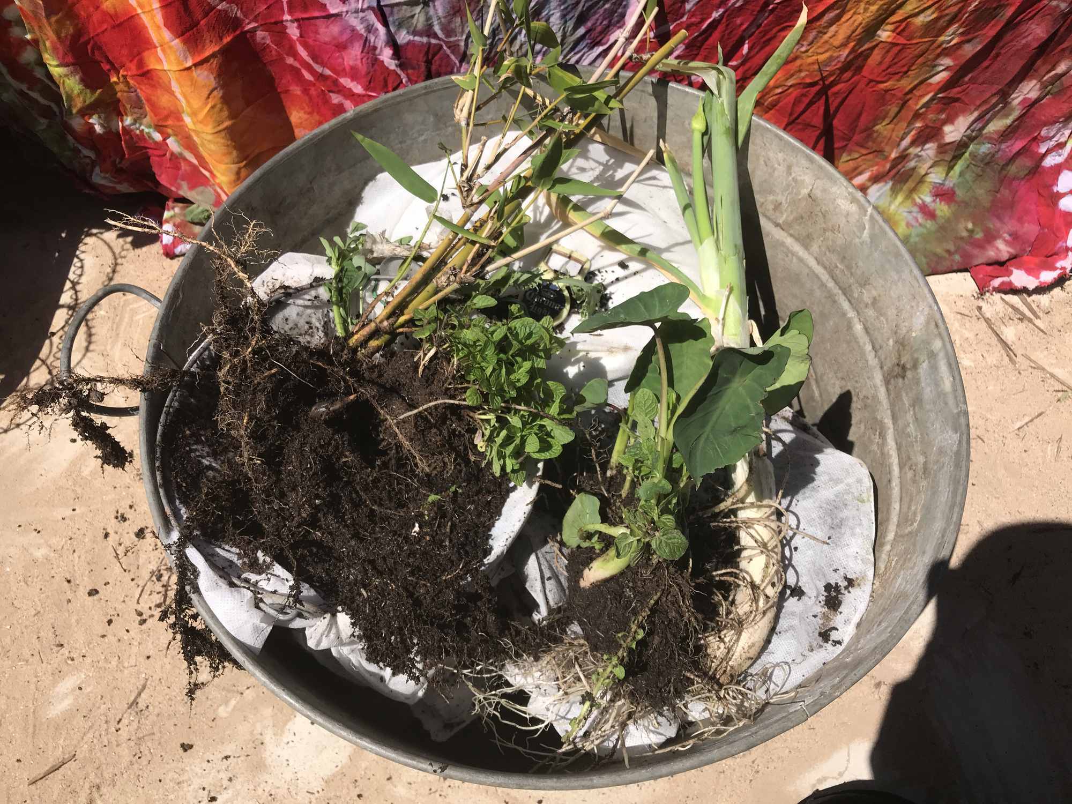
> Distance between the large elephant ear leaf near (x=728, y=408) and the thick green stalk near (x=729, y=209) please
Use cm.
17.1 cm
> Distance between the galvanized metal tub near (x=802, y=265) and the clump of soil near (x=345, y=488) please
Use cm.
43.7 cm
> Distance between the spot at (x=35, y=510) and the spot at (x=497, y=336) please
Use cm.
63.0 cm
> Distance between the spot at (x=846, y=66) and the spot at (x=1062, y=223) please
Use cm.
35.8 cm
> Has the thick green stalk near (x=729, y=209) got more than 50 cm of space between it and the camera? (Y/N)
Y
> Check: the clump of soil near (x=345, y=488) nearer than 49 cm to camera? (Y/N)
N
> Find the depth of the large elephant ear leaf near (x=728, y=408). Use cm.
59.2 cm
